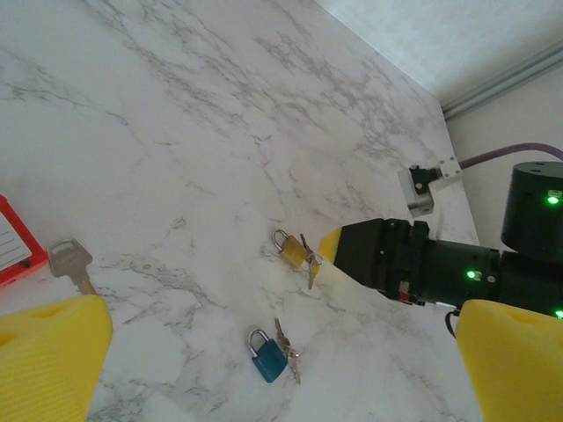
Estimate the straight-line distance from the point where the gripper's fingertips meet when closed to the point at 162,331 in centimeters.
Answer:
17.9

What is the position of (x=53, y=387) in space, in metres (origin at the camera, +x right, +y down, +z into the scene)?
(-0.049, 0.039, 0.074)

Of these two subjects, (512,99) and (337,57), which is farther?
(512,99)

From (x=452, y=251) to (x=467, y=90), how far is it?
681mm

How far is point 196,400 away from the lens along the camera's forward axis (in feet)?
0.80

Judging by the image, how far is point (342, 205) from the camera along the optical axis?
1.415 ft

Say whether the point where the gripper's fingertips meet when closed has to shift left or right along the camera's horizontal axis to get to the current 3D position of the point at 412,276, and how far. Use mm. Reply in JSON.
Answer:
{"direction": "right", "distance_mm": 103}

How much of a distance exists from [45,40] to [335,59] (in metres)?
0.41

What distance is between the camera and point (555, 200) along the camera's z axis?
0.721 ft

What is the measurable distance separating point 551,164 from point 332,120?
0.28 metres

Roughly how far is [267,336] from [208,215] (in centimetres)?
11.7

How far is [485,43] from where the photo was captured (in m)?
0.67

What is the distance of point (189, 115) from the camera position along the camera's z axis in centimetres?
32.1

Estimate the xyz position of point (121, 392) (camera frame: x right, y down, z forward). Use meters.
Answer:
(-0.100, 0.115, 0.215)

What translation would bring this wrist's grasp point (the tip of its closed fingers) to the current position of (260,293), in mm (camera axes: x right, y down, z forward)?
(-18, 45, 213)

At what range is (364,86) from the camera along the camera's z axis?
583 millimetres

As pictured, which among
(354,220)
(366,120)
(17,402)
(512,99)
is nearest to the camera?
(17,402)

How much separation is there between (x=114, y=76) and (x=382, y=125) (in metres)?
0.43

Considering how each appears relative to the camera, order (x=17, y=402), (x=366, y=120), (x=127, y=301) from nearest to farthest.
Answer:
(x=17, y=402) < (x=127, y=301) < (x=366, y=120)

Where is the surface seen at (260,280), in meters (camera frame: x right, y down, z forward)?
(-0.018, 0.064, 0.313)

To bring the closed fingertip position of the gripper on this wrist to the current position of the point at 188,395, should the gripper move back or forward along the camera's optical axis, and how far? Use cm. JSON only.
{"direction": "forward", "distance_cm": 14.5}

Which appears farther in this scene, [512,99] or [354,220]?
[512,99]

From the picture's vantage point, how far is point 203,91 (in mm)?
342

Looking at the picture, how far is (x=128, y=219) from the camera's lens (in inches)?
9.98

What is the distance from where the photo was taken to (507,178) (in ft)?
2.38

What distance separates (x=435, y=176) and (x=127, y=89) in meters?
0.28

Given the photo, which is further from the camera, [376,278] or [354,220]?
[354,220]
